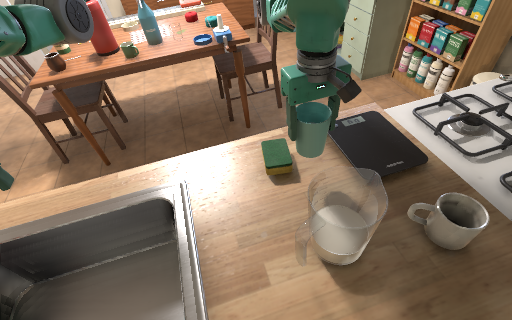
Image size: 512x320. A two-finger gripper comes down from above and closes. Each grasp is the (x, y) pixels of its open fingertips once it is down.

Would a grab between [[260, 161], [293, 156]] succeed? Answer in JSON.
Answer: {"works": true}

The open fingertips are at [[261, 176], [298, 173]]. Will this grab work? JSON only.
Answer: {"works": false, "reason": "slips"}

